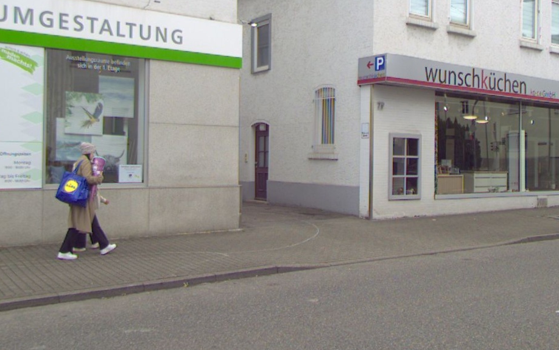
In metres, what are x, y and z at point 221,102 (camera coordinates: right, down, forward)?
(-1.10, -1.33, 11.37)

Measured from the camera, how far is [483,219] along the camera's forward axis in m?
13.3

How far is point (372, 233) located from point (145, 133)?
14.6 ft

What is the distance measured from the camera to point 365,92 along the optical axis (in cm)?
1363

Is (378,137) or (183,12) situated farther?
(378,137)

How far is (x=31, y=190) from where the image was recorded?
9.40 meters

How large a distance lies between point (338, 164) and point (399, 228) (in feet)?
10.00

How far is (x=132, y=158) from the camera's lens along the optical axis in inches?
413

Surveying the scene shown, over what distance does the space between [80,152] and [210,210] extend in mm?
3257

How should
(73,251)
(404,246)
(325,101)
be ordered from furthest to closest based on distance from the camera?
(325,101) → (404,246) → (73,251)

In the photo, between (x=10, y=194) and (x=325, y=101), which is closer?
(x=10, y=194)

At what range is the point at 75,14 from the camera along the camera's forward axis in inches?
382

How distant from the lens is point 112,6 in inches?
395

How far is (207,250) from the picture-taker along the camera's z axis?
29.2ft

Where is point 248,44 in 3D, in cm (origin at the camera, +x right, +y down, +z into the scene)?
(-92, -372, 1775)

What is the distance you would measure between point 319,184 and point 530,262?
690 cm

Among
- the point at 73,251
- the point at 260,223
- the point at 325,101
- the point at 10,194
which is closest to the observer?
the point at 73,251

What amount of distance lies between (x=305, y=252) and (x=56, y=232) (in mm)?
4026

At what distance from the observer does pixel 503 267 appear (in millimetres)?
8304

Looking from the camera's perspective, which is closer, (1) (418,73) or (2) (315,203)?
(1) (418,73)

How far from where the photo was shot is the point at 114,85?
10.6 metres

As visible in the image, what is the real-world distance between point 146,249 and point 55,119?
2.90m

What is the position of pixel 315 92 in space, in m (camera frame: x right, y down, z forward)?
(0.91, -2.05, 15.37)
